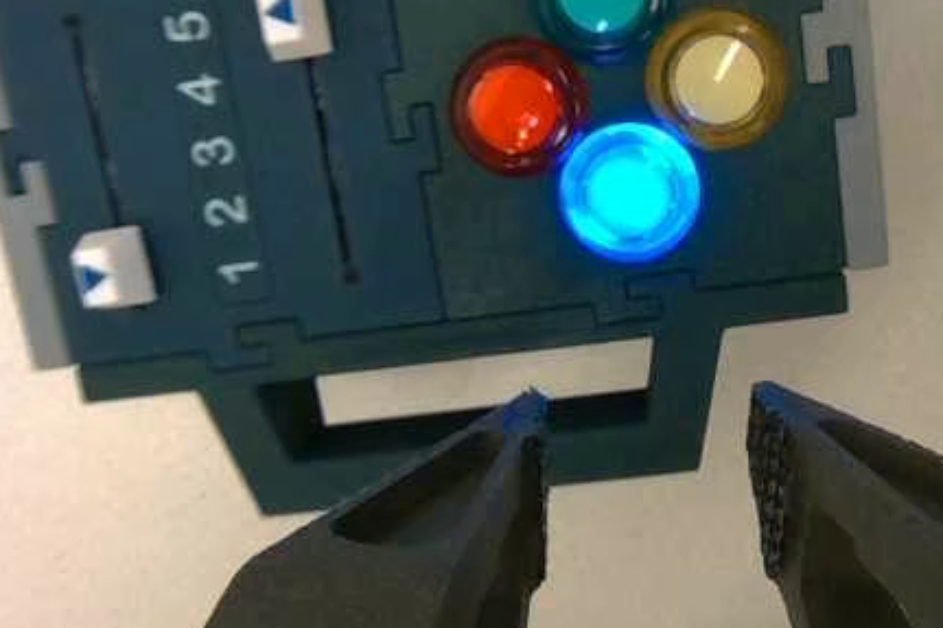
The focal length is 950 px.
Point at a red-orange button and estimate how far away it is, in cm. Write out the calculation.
Position in the image: (517, 106)
Edge pixels: (477, 157), (556, 51)
Apparent size = sqrt((556 - 477)^2 + (157 - 51)^2) = 132 px
True size ≈ 3.1 cm
Depth = focal length * true size / apparent size = 950 * 3.1 / 132 = 22.3 cm
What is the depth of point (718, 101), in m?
0.219
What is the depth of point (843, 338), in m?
0.327
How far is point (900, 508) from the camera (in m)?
0.092
